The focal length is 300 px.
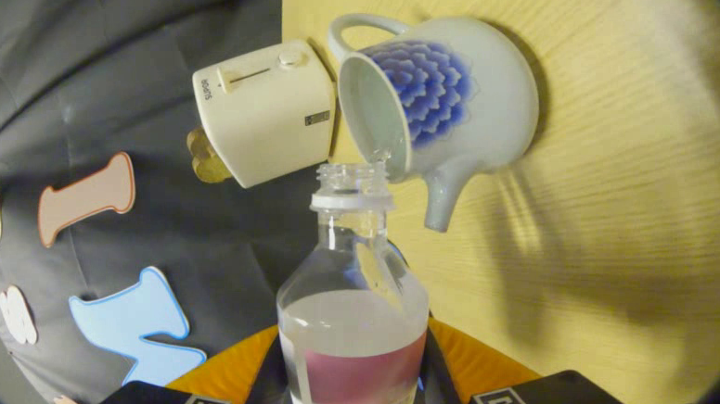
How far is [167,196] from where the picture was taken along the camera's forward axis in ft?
1.415

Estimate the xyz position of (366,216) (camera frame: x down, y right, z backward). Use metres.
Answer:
(0.006, 0.003, -0.112)

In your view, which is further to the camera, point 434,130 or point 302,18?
point 302,18

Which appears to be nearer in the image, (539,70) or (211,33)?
(539,70)

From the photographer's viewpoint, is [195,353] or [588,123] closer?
[588,123]

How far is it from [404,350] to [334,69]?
339mm

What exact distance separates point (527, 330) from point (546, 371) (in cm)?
5.9

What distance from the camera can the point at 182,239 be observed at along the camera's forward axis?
45.9cm

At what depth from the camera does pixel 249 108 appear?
311 mm

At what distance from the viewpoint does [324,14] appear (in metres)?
0.266

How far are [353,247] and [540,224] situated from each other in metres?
0.112

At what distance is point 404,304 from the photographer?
105 mm

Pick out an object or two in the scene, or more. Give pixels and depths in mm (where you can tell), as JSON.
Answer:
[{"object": "water bottle", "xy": [352, 340]}, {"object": "teapot", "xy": [436, 98], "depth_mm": 91}]

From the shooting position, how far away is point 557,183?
0.125m

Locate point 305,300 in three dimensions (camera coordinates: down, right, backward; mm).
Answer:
(42, -20, -104)

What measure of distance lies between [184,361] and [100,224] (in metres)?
0.344

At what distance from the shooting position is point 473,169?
108 mm

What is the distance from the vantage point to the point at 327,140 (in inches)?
17.65
